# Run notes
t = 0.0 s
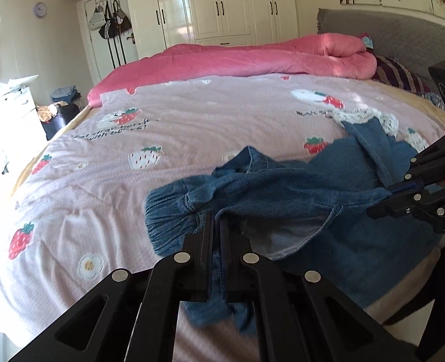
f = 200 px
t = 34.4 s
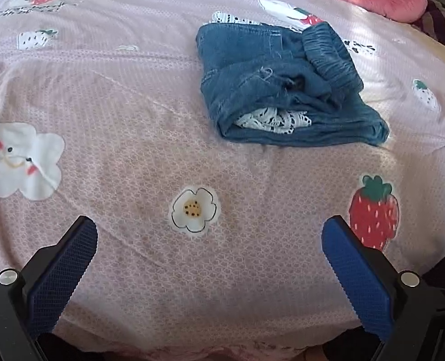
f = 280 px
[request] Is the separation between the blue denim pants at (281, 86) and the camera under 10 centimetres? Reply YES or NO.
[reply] NO
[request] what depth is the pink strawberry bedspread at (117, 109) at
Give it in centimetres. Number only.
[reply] 23.2
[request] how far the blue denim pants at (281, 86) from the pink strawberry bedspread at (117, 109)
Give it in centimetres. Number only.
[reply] 14.3
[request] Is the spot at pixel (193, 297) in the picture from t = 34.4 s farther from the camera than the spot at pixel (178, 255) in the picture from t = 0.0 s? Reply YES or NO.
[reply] YES
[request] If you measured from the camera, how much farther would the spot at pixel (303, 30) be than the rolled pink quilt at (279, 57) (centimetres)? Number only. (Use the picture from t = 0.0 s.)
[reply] 148.4
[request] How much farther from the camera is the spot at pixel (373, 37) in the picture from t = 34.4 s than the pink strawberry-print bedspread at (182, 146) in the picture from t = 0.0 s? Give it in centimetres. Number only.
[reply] 12.7
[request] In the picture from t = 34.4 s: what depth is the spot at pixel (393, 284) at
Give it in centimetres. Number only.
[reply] 6.9
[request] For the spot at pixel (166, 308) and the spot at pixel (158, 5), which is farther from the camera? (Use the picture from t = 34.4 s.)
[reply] spot at pixel (158, 5)
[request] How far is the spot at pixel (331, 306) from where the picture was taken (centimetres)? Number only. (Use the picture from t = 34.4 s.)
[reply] 21.4
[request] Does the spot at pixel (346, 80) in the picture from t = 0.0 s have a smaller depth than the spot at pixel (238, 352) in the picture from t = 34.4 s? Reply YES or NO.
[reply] NO
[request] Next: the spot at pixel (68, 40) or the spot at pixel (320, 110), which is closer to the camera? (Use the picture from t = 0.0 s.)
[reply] spot at pixel (320, 110)
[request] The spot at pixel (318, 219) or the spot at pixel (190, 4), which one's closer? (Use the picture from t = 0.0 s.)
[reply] spot at pixel (318, 219)
